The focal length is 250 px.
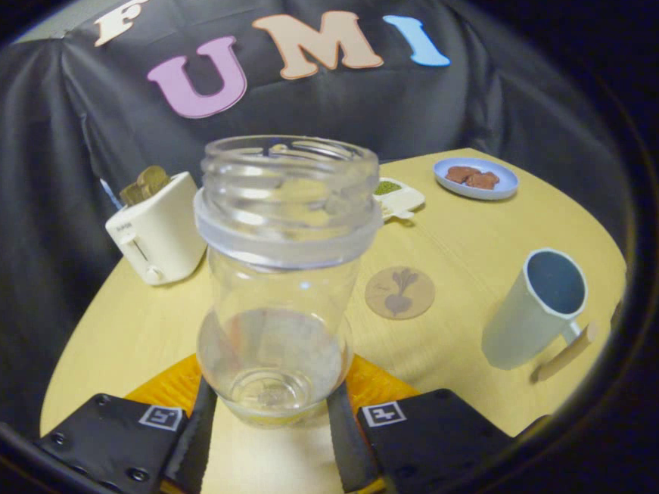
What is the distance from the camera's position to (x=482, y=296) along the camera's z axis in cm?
25.1

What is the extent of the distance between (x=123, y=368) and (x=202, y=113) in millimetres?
763

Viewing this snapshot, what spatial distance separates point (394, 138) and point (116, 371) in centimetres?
95.0

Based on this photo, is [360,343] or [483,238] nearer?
[360,343]

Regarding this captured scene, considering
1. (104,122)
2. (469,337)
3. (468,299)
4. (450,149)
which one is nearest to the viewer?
(469,337)

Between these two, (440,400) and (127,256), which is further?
(127,256)

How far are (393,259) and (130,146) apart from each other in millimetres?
844

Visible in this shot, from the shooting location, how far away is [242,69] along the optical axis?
0.516 m

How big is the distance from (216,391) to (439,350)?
0.208 meters

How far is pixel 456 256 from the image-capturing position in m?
0.318

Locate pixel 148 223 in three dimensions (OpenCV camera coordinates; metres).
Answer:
(-0.256, -0.042, 0.287)

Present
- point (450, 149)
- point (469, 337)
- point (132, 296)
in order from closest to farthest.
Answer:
point (469, 337), point (132, 296), point (450, 149)

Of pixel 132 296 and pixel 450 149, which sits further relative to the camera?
pixel 450 149

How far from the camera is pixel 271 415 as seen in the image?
8.4 centimetres

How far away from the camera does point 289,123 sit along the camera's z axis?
65.3cm

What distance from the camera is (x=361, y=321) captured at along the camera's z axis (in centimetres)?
25.6

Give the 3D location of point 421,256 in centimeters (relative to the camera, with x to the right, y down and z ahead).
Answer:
(13.1, 1.4, 33.5)

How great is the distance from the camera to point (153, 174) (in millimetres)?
357

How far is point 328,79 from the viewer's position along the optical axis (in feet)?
1.935

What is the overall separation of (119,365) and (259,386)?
0.314 meters

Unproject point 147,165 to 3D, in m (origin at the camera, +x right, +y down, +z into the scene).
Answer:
(-0.568, -0.318, 0.604)

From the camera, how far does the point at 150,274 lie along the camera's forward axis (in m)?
0.335

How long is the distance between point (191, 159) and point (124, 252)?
480mm
